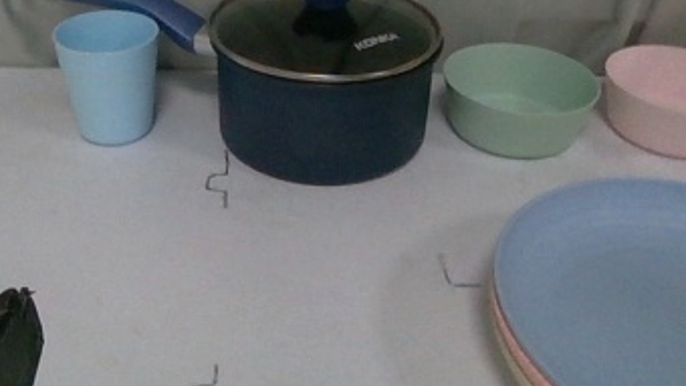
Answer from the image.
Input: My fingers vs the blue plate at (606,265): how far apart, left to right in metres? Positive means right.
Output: +0.19
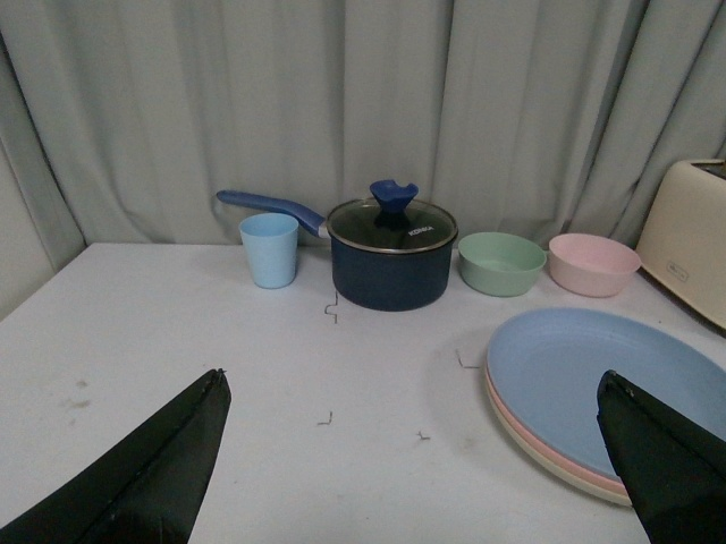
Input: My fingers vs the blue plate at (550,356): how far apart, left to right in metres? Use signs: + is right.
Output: +0.19
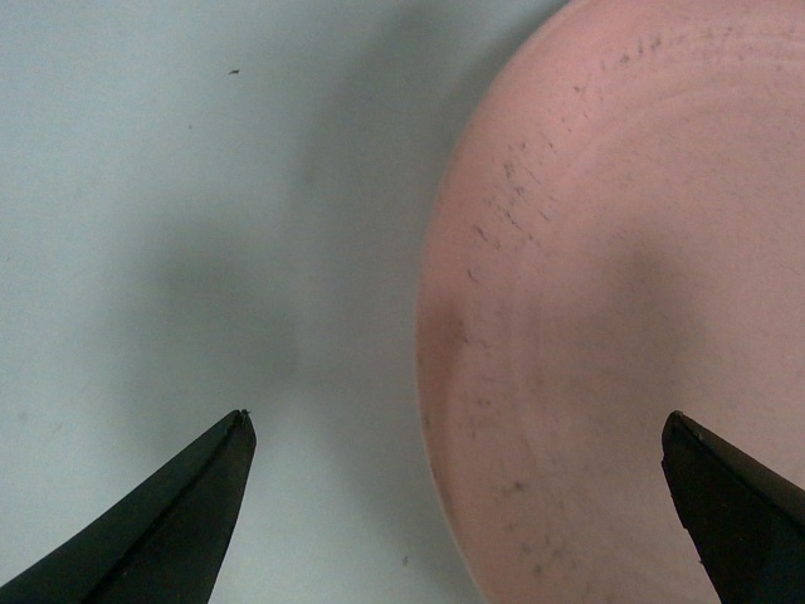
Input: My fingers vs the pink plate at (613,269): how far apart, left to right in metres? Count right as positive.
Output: +0.05
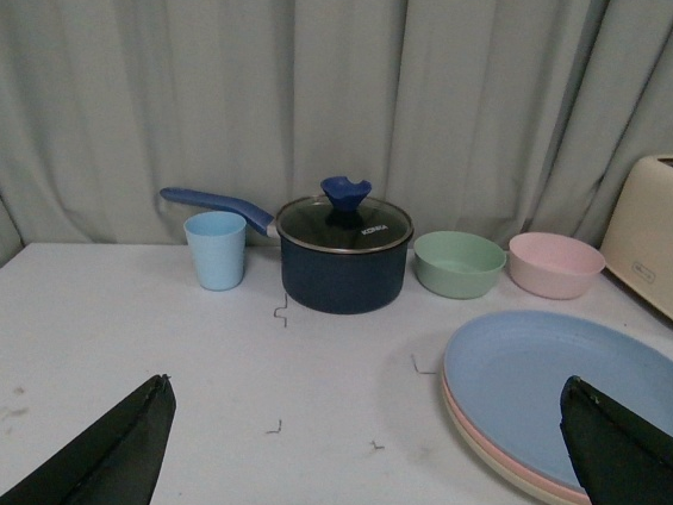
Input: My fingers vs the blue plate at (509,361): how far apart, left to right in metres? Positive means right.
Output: +0.19
